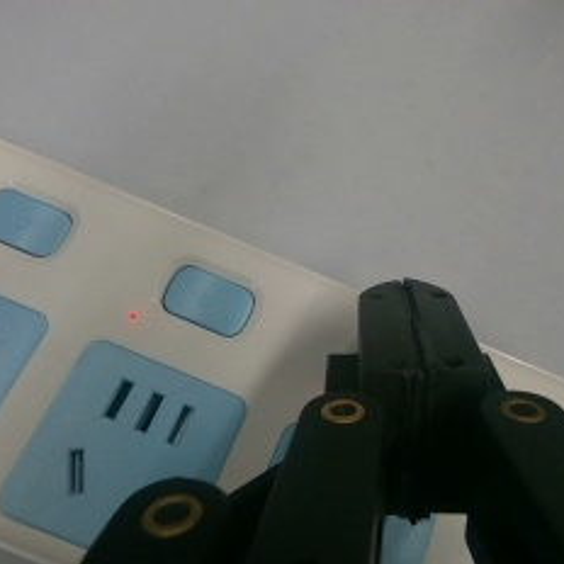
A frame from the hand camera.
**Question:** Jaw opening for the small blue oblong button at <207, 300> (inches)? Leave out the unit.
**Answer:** 0.4

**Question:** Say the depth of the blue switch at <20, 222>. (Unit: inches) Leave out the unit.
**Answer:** 4.4

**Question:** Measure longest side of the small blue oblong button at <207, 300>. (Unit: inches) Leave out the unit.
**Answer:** 0.7

